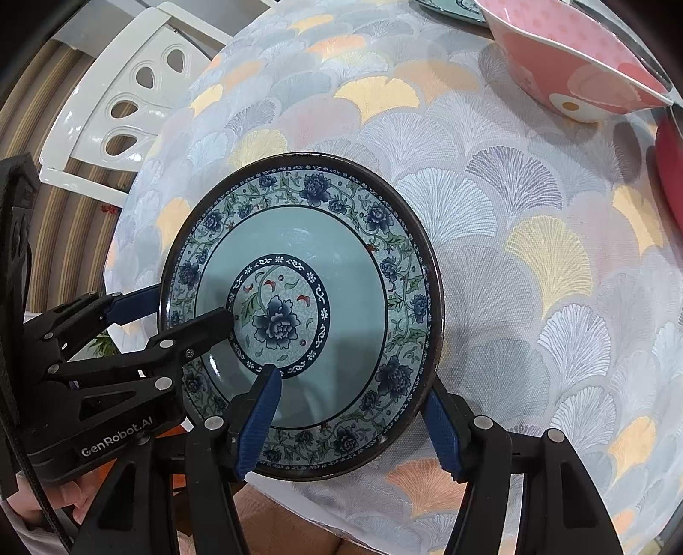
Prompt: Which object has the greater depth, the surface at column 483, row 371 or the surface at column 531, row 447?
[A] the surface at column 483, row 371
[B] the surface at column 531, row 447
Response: A

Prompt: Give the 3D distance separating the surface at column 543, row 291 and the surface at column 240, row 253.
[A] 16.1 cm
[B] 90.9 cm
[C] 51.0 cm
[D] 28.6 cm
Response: A

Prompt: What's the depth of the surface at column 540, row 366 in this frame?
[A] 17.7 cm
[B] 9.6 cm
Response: B

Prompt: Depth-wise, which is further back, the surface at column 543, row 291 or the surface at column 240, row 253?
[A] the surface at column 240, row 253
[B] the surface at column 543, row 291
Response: A

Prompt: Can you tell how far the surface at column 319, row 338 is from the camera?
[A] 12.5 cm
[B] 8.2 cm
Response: A

